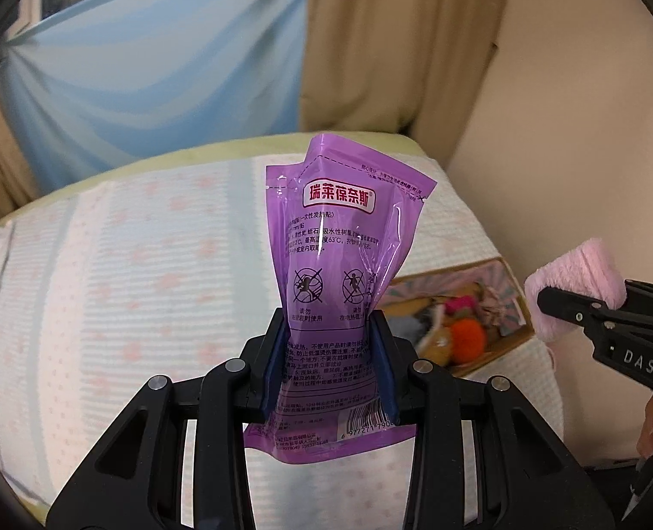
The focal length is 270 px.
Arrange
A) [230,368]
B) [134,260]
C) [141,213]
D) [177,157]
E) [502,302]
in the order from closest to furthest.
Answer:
[230,368] < [502,302] < [134,260] < [141,213] < [177,157]

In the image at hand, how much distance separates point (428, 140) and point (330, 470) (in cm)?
95.5

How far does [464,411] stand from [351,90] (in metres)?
0.78

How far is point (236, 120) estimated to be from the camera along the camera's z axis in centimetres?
79.5

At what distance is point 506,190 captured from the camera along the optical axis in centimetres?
65.6

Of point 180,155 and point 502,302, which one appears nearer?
point 502,302

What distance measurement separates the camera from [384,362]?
86mm

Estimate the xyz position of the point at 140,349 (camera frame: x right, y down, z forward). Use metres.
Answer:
(-0.358, 0.163, 0.399)

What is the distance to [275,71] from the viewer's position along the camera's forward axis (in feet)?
2.27

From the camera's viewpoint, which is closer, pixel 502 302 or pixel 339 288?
pixel 339 288

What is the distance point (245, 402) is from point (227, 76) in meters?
0.92

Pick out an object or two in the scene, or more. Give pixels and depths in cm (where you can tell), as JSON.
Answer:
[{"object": "box", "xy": [509, 272]}, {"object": "purple plastic pouch", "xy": [343, 262], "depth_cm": 10.2}, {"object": "plush", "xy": [575, 283]}, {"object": "orange ball", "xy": [468, 341], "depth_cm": 37.5}]

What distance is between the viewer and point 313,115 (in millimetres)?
699

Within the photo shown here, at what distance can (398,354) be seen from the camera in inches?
3.49

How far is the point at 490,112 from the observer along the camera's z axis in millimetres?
623

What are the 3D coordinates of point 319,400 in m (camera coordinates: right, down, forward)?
(-0.003, 0.058, 0.103)

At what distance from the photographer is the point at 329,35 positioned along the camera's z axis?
1.563ft

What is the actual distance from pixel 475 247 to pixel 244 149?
0.72m
